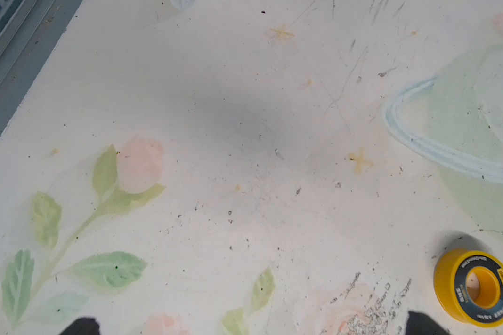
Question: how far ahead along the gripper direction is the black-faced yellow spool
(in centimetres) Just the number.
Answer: 12.1

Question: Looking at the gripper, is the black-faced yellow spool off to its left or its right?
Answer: right

